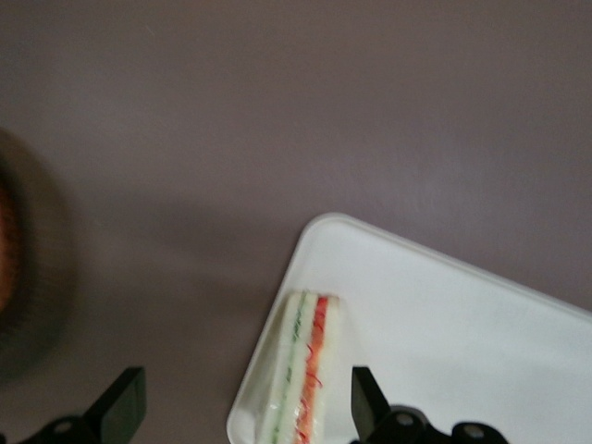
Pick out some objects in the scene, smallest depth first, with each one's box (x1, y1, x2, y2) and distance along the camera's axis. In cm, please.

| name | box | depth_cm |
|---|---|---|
| wrapped sandwich | [255, 291, 339, 444] | 28.2 |
| white plastic tray | [227, 215, 592, 444] | 35.2 |
| brown round bowl | [0, 129, 77, 383] | 36.8 |

